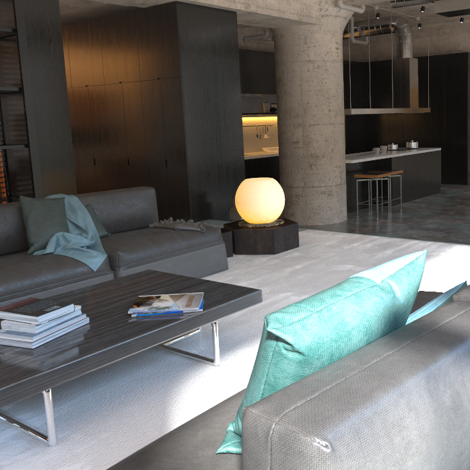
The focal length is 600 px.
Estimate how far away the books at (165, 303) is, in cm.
286.5
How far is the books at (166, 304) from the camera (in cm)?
286.3
